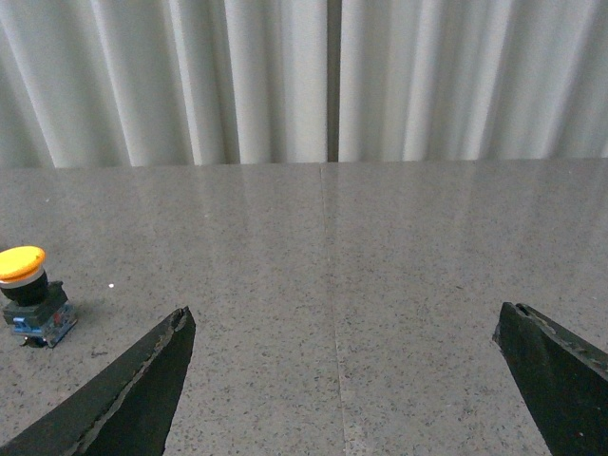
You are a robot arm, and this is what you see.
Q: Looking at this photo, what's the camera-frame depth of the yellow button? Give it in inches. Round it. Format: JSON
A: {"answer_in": 11}
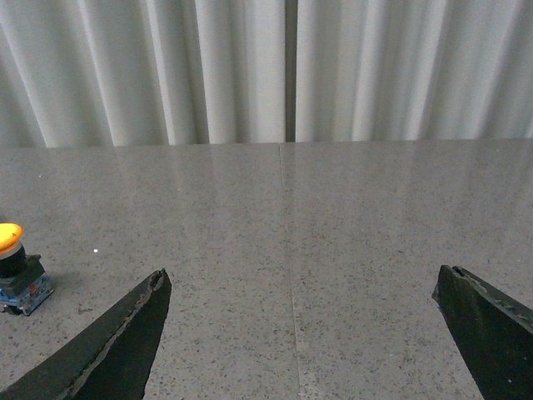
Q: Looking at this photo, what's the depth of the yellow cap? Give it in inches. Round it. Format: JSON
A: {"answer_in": 10}
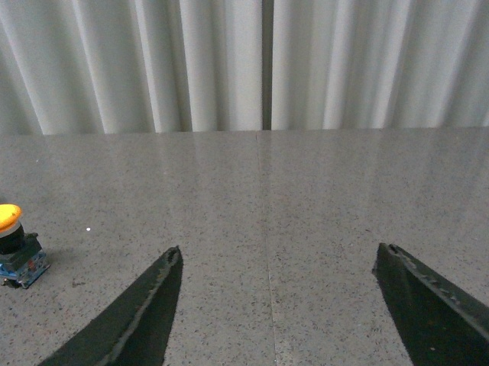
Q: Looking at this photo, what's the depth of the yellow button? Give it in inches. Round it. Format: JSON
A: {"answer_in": 10}
